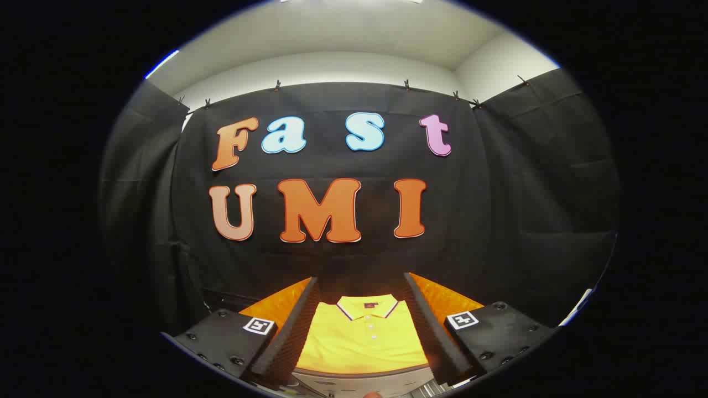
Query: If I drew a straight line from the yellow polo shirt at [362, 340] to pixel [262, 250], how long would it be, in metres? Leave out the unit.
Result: 0.689
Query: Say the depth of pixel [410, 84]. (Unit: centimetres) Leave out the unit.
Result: 101.2
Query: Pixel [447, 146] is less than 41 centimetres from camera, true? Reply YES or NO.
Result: NO
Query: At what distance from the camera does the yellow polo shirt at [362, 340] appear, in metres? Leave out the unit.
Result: 0.288
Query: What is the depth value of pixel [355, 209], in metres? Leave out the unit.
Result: 0.834
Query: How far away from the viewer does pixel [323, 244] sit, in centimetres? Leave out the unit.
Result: 81.4
